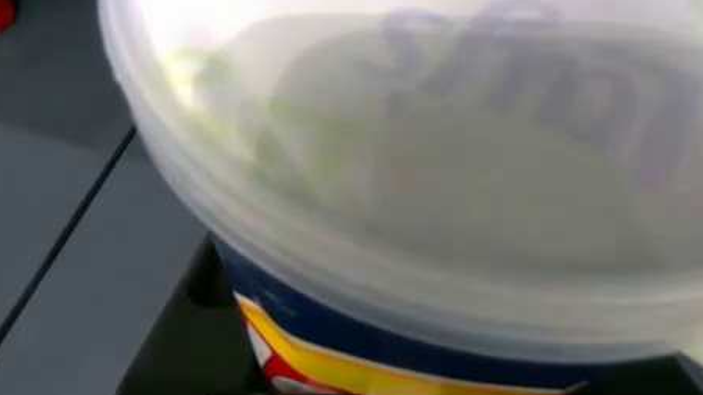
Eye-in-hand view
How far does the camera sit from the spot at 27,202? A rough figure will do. 0.25 m.
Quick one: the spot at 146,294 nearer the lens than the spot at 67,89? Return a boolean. True
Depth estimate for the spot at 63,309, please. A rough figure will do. 0.22 m.
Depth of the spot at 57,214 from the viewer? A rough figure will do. 0.25 m.
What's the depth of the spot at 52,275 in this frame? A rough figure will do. 0.23 m.
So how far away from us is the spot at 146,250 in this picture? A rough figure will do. 0.24 m.
